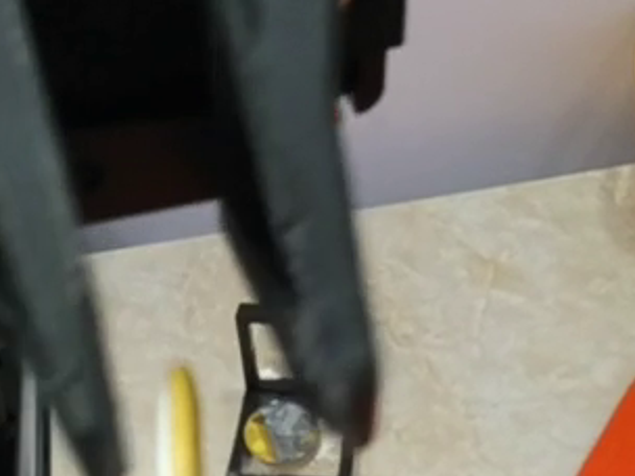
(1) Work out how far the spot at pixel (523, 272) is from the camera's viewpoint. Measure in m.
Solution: 0.730 m
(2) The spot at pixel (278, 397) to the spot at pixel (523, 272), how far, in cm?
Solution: 20.1 cm
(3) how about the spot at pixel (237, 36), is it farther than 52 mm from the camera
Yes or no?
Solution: yes
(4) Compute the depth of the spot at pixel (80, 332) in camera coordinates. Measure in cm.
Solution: 10.5 cm
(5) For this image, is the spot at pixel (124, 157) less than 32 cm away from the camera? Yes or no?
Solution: yes
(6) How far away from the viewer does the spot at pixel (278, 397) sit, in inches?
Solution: 25.1 in
